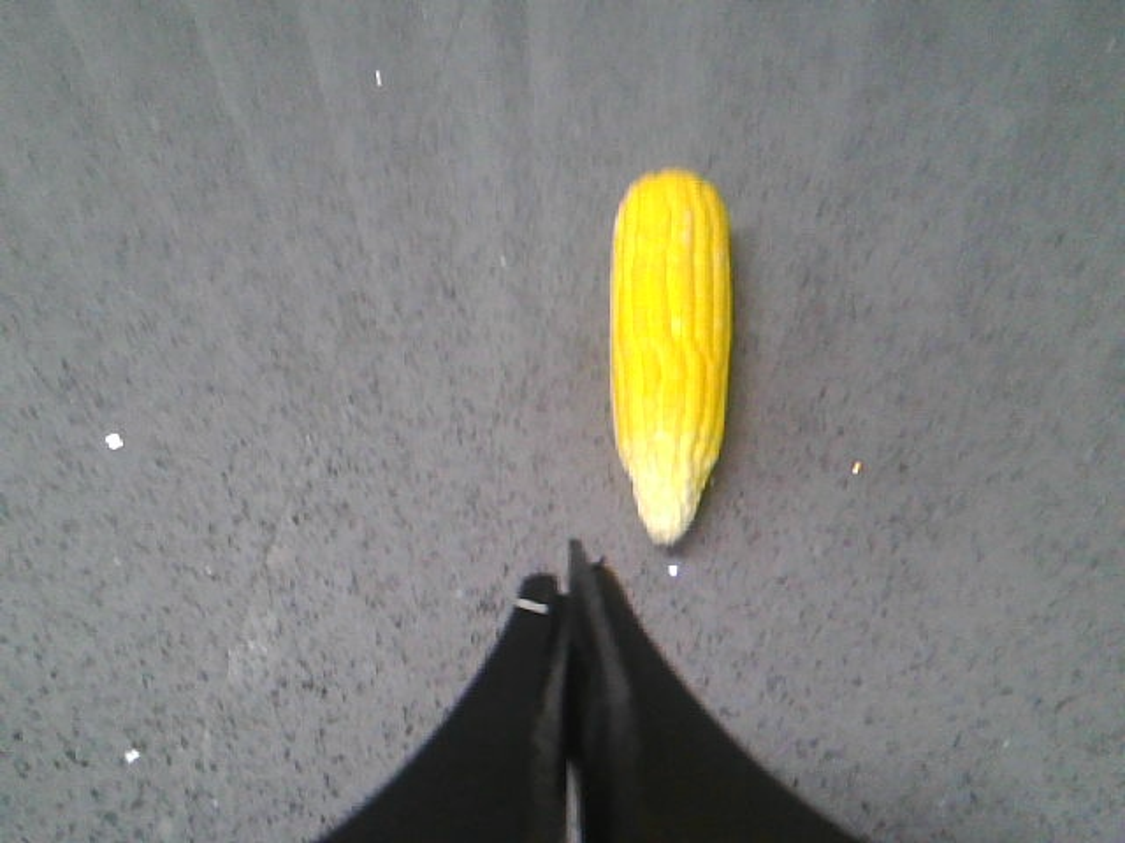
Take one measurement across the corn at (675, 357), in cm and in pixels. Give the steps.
Physical size ≈ 4.4 cm
Opposite edges: (612, 357), (728, 357)
Apparent size = 728 - 612 = 116 px
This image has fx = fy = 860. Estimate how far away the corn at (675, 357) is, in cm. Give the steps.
Distance = focal length * physical size / apparent size = 860 * 4.4 / 116 = 32.6 cm
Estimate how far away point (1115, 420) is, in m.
0.35
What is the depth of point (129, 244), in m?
0.43
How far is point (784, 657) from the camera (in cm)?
29.1
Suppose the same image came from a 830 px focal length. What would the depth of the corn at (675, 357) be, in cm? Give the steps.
Distance = focal length * physical size / apparent size = 830 * 4.4 / 116 = 31.5 cm
